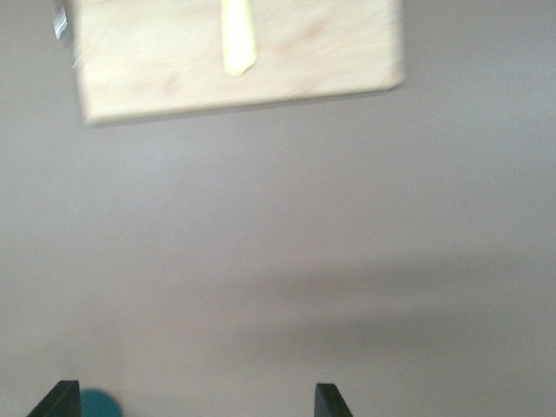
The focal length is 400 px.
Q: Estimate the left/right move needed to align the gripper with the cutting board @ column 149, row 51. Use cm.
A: Close to 7.3 centimeters to the left.
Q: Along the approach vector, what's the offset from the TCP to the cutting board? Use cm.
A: About 29.9 centimeters along the axis.
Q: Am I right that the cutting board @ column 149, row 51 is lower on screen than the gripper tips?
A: No.
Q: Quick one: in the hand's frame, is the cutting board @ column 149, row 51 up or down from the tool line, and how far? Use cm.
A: Shift 24.0 centimeters up.
